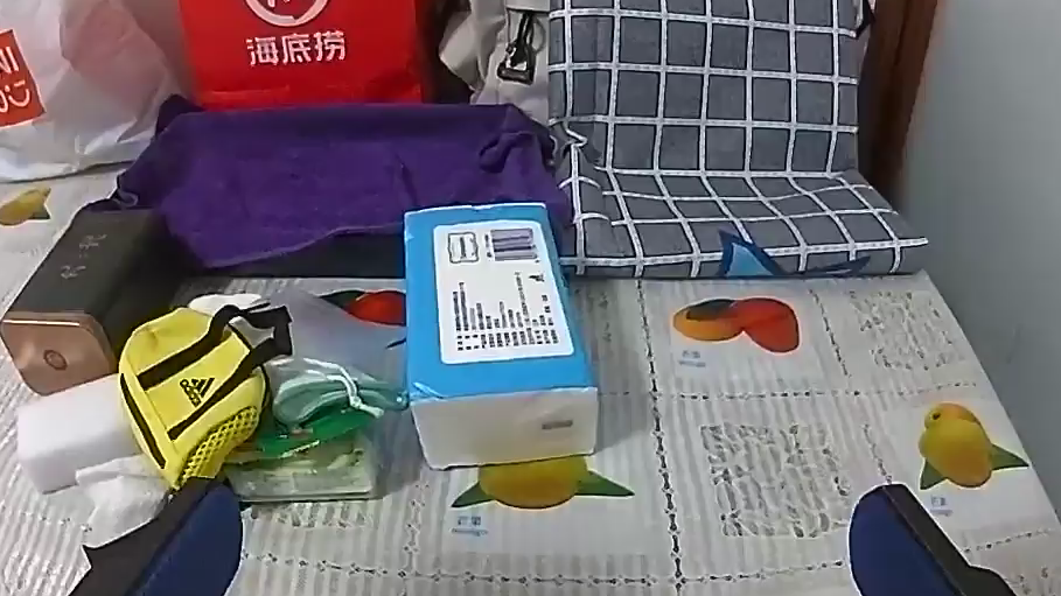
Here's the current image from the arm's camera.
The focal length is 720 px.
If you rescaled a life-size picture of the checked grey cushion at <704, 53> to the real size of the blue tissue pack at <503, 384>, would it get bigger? no
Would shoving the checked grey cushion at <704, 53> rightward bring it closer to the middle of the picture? no
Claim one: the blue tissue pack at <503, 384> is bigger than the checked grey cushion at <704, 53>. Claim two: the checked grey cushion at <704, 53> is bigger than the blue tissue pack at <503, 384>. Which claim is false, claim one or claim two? claim one
